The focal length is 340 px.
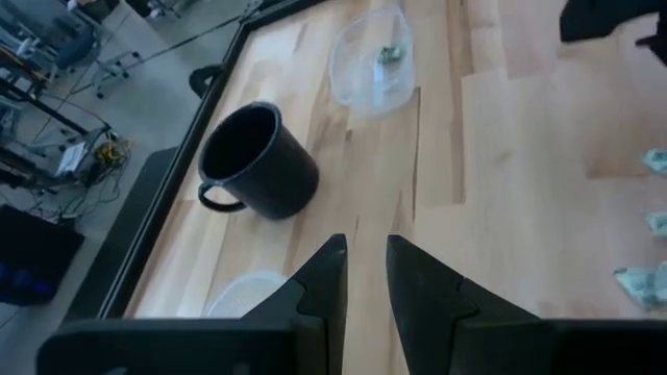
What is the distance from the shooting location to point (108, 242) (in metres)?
2.017

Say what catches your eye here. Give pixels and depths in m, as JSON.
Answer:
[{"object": "green scrap", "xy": [391, 52], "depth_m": 0.427}]

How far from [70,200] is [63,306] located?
97.7 centimetres

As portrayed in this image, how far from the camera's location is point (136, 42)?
3.879 m

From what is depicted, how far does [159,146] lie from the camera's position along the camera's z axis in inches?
92.83

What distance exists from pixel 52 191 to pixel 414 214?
10.910 feet

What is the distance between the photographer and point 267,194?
33.6 centimetres

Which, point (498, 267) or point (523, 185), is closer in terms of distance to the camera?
point (498, 267)

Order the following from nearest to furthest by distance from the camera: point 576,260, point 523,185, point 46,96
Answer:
point 576,260
point 523,185
point 46,96

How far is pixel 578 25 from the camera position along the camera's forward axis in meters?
0.194

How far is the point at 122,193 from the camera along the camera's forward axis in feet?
7.406

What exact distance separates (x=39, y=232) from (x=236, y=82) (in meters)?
2.161

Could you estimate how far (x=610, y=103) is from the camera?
0.273 metres

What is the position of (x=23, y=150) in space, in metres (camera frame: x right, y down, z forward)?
(-2.870, -0.368, 3.062)

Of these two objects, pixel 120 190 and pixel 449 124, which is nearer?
pixel 449 124

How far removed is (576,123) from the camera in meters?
0.278

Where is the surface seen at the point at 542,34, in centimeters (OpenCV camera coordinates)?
(21.0, -15.9, 34.1)

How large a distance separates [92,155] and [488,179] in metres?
3.103
